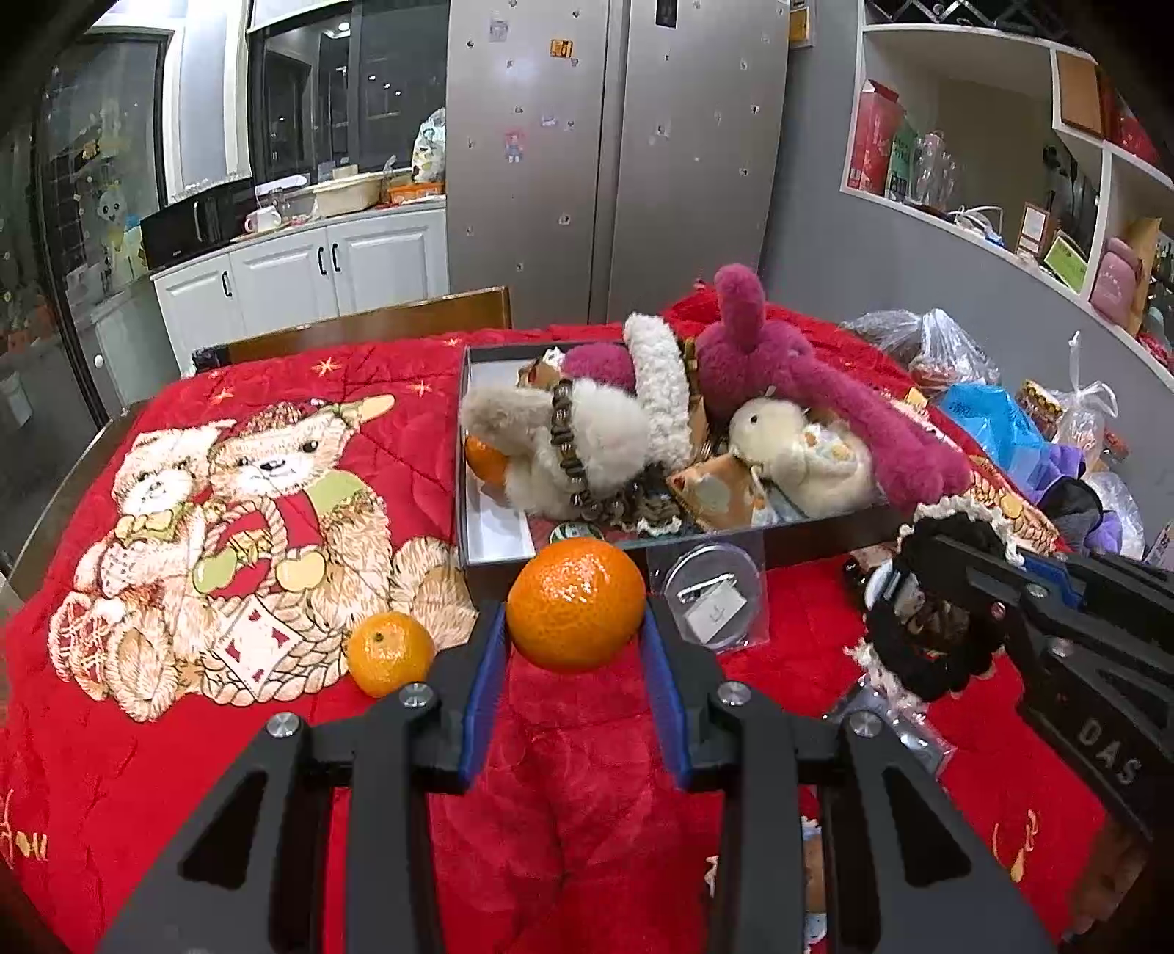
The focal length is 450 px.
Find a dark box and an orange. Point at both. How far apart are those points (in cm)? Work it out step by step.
Dark box: pixel (495, 544), depth ≈ 24.5 cm
Orange: pixel (577, 601), depth ≈ 10.6 cm
Difference in the image plane ≈ 4.4 cm
Depth difference = 24.5 − 10.6 = 13.9 cm
Total distance = √(difference in the image plane² + depth difference²) = √(4.4² + 13.9²) = 14.6 cm
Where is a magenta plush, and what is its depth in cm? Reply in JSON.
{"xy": [748, 356], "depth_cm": 26.6}
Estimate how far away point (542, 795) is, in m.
0.150
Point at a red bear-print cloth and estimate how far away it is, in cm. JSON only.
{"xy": [572, 846], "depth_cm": 13.4}
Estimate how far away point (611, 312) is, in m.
1.234
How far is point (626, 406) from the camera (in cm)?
21.8
